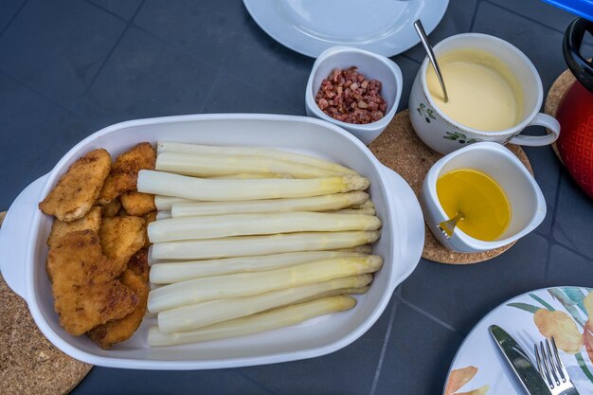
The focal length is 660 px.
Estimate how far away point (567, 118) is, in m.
0.68
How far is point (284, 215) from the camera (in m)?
0.63
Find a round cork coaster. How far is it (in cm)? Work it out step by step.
Location: (414, 172)
Endpoints: (389, 123), (478, 261)
Span in the image = √((478 - 389)² + (261 - 123)²) = 164 px
True span ≈ 17.6 cm
Depth = focal length × true span / span in the image = 660 × 17.6 / 164 = 70.8 cm
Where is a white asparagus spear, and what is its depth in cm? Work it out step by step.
Location: (258, 281)
Endpoints: (148, 300), (381, 260)
Span in the image = √((381 - 148)² + (300 - 260)²) = 236 px
True span ≈ 22.0 cm
Depth = focal length × true span / span in the image = 660 × 22.0 / 236 = 61.5 cm
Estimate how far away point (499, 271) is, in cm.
67.8
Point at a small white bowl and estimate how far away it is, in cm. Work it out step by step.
Location: (505, 179)
Endpoints: (421, 195), (543, 195)
Span in the image = 543 - 421 = 122 px
True span ≈ 11.6 cm
Depth = focal length × true span / span in the image = 660 × 11.6 / 122 = 62.8 cm
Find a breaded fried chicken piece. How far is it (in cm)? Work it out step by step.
Location: (86, 283)
Endpoints: (64, 235), (103, 323)
Span in the image = √((103 - 64)² + (323 - 235)²) = 96 px
True span ≈ 8.6 cm
Depth = focal length × true span / span in the image = 660 × 8.6 / 96 = 59.1 cm
